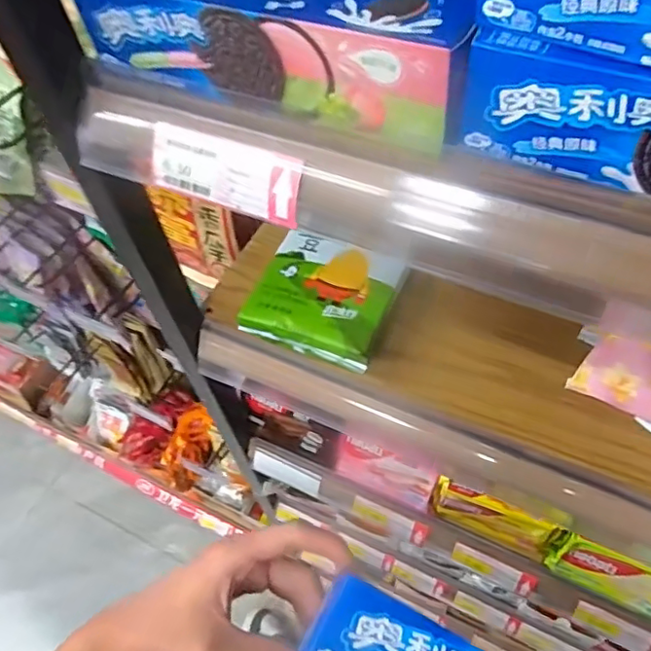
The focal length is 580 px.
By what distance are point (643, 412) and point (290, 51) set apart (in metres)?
0.35

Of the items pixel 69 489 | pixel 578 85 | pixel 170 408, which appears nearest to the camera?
pixel 578 85

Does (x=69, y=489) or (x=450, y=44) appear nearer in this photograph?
(x=450, y=44)

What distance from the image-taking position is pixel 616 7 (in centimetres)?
20.4

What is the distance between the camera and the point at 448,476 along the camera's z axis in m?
0.61

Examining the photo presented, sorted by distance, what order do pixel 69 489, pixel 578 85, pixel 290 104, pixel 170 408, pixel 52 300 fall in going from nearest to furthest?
1. pixel 578 85
2. pixel 290 104
3. pixel 52 300
4. pixel 170 408
5. pixel 69 489

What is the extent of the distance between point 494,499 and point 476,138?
43.5 cm

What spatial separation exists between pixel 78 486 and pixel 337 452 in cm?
129.5

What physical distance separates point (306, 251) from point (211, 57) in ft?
0.77

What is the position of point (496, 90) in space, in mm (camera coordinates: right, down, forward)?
(72, -99, 244)

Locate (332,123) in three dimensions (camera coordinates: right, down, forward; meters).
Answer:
(0.004, -0.102, 0.293)

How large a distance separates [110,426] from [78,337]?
1.088ft

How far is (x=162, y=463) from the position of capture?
4.525 ft

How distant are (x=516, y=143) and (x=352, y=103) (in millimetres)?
78

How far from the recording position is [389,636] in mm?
311

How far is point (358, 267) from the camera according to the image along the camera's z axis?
49.7 cm

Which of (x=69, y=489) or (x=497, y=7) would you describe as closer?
(x=497, y=7)

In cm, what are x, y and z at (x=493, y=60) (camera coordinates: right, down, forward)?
(6.9, -10.8, 23.6)

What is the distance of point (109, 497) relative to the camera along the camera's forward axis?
170.5 centimetres

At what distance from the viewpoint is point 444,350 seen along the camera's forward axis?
1.718 feet

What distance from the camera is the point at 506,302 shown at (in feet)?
1.71

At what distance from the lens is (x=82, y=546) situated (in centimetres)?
170.4

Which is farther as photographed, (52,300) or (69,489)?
(69,489)
